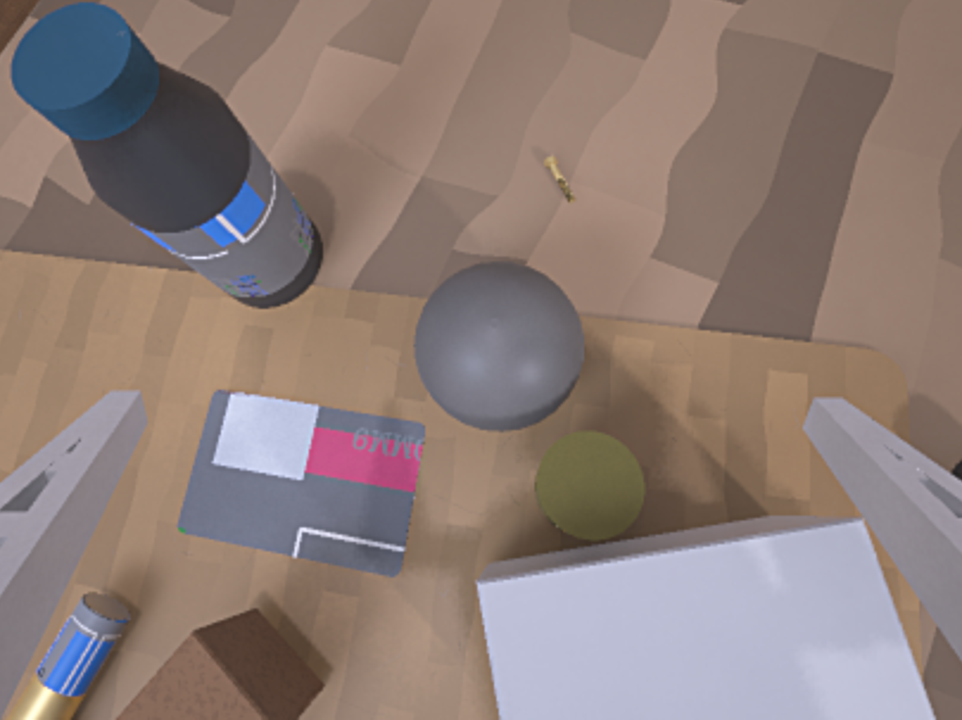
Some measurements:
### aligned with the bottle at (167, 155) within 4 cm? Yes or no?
No

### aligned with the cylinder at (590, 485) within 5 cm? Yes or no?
No

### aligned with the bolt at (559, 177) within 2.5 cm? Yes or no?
No

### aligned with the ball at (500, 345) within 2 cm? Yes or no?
No

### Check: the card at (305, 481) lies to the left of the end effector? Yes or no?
Yes

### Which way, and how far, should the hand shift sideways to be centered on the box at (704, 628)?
Approximately 2.3 in to the right.

